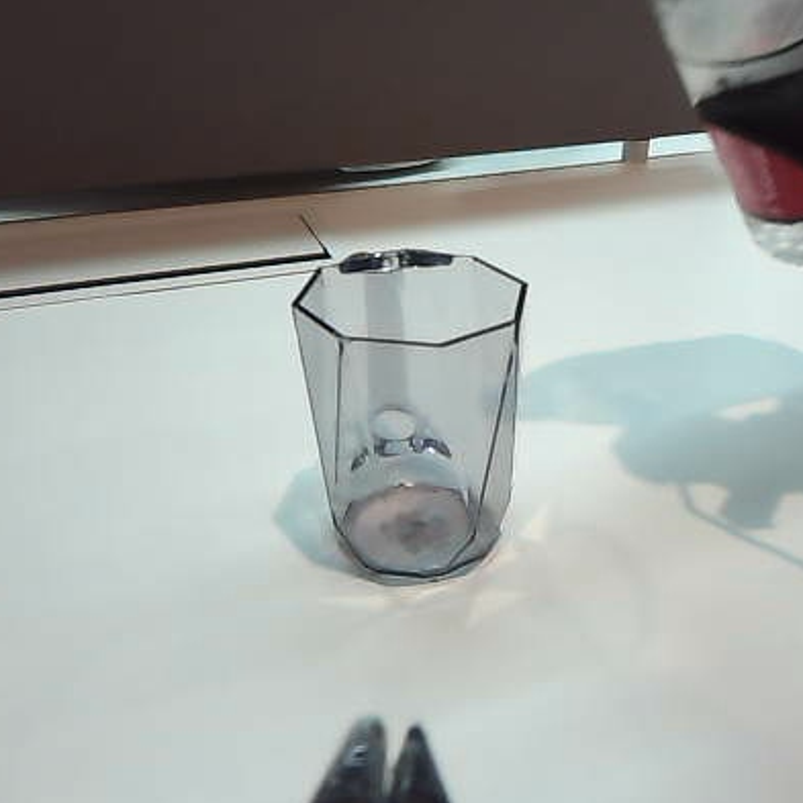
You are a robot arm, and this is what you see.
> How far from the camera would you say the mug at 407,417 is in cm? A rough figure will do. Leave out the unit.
30
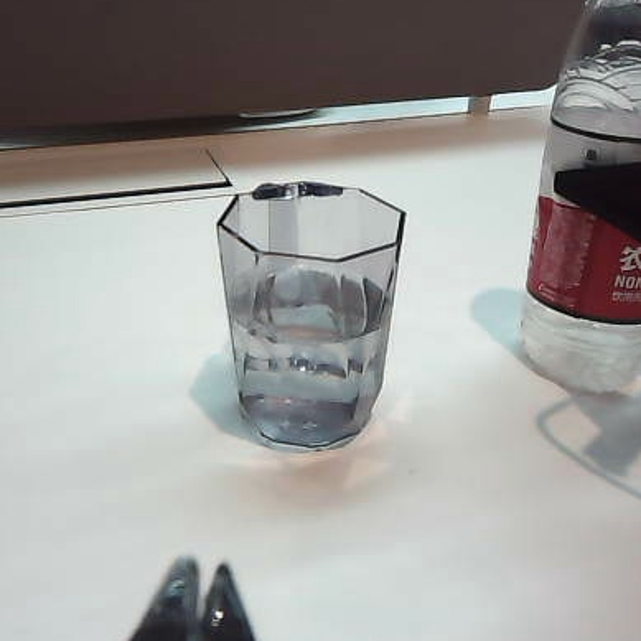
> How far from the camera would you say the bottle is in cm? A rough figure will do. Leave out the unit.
32
